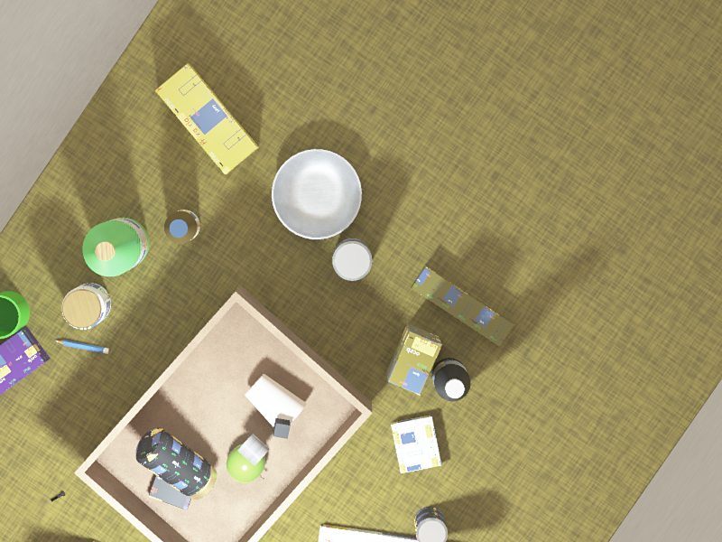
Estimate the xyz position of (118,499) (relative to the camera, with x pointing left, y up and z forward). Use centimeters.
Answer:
(40.2, -37.8, 397.4)

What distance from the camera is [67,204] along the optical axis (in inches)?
161.02

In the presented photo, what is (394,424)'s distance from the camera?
13.403 ft

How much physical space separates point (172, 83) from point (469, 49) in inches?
20.01

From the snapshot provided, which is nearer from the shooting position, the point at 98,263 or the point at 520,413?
the point at 98,263

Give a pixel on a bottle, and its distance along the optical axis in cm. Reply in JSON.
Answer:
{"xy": [181, 226], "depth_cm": 394.8}

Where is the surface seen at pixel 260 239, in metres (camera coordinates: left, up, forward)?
(0.172, 0.053, 4.094)

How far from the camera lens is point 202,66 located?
13.380 ft

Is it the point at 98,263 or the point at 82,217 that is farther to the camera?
the point at 82,217

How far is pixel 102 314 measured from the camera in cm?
398.0

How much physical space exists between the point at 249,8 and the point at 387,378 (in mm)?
670

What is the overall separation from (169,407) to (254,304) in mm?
259

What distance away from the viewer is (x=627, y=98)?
13.399 feet

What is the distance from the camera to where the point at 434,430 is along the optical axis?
4.09m

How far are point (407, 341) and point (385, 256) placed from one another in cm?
21.4

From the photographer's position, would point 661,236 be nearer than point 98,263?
No

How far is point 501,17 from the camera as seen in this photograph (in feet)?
13.37

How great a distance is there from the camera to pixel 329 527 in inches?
161.46
